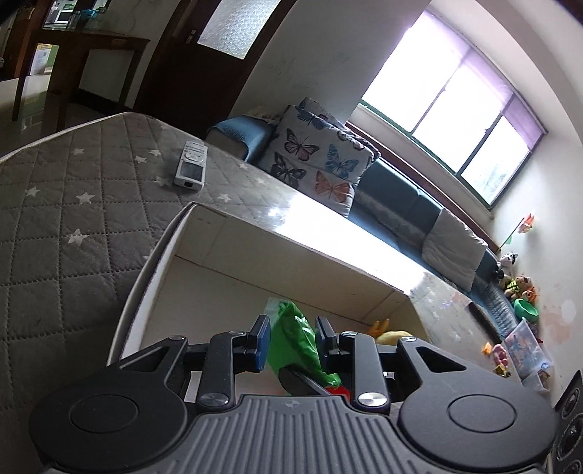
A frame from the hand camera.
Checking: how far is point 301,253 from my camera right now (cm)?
26.7 cm
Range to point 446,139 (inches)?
90.5 in
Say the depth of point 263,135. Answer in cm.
134.7 cm
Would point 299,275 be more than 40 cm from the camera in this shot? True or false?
false
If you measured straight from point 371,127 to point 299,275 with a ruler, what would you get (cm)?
241.5 cm
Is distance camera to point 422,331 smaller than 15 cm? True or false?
false
